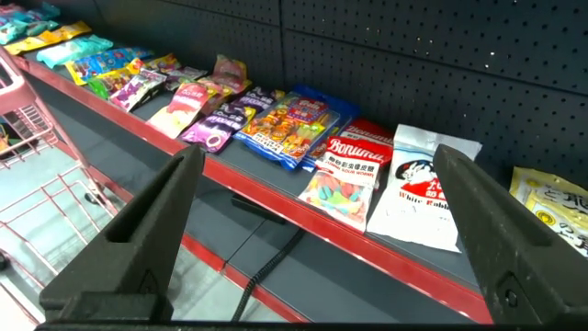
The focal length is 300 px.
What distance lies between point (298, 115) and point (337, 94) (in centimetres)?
11.9

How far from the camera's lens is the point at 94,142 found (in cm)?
126.2

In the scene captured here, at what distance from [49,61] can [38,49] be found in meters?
0.193

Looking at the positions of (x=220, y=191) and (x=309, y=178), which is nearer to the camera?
(x=309, y=178)

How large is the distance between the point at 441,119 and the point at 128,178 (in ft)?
3.426

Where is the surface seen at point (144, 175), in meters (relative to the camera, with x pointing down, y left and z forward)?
(0.035, 0.554, 1.126)

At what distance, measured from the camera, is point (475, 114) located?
0.558 metres

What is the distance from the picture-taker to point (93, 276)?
0.069 meters

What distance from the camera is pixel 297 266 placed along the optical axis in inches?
34.33

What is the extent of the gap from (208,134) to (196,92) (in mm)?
151

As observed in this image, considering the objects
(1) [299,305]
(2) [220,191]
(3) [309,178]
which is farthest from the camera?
(2) [220,191]

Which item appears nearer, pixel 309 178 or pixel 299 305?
pixel 309 178

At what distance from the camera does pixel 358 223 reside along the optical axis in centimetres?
49.0

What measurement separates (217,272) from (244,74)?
2.044 ft

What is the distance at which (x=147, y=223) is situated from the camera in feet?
0.279

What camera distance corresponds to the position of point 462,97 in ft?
1.814

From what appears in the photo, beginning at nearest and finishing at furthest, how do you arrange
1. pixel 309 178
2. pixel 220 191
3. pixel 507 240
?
pixel 507 240
pixel 309 178
pixel 220 191

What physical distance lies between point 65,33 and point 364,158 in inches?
48.00

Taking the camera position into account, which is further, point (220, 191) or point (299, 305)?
point (220, 191)

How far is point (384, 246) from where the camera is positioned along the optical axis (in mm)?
476

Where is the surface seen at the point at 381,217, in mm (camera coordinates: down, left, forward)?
(83, -141, 489)

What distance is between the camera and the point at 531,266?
0.235 feet

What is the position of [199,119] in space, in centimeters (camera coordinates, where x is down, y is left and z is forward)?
(-10.7, 22.0, 71.1)
